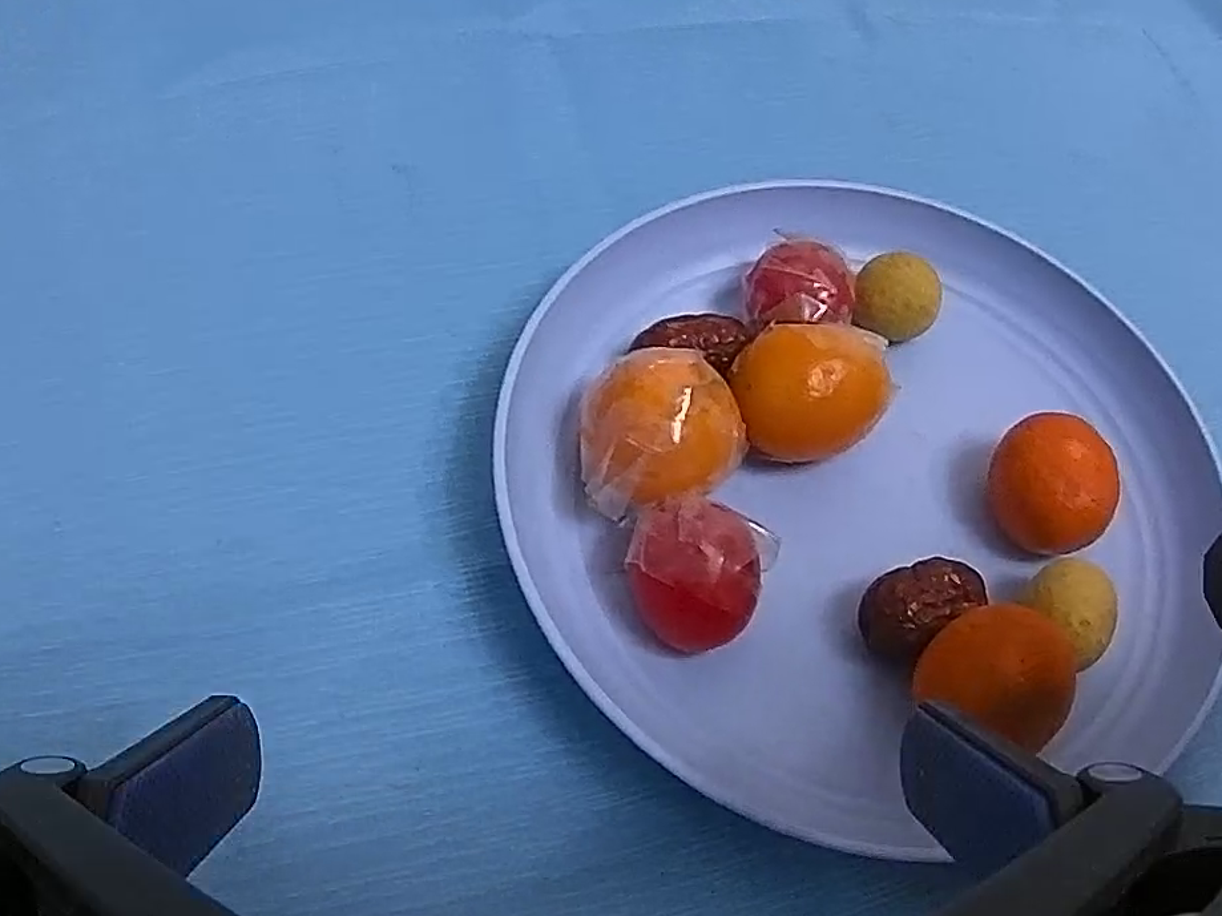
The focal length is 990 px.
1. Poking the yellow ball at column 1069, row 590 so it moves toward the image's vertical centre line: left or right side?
Right
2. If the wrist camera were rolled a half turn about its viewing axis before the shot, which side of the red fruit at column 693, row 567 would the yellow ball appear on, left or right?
Left
